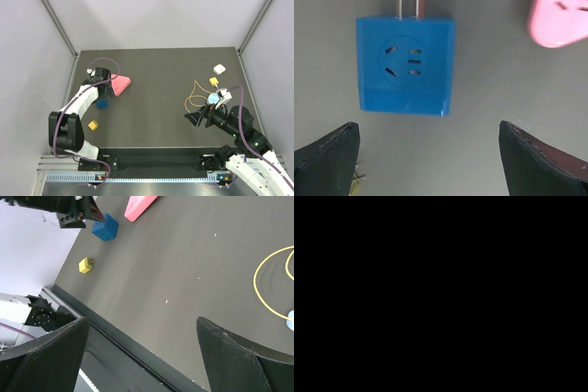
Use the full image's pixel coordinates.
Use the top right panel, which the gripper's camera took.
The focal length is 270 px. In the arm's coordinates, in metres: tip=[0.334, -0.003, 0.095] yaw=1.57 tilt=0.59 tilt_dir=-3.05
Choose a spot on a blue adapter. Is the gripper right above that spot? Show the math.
Blue adapter: pixel (406, 65)
Where the gripper would land: (430, 115)
Gap right in the image ~ -0.014 m
Gap up in the image ~ 0.031 m
Image right, in the arm's axes = (cos(yaw), sin(yaw)) = (cos(1.57), sin(1.57)) = (0.001, 1.000)
Image up, in the arm's axes = (-sin(yaw), cos(yaw)) = (-1.000, 0.001)
Move = gap right * image right + gap up * image up = -0.014 * (0.001, 1.000) + 0.031 * (-1.000, 0.001) = (-0.031, -0.014) m
New position = tip + move = (0.334, -0.003) + (-0.031, -0.014) = (0.303, -0.017) m
Distance to move = sqrt((-0.031)**2 + (-0.014)**2) = 0.034 m
Lined up (within 0.02 m)? 0.034 >= 0.02, so no
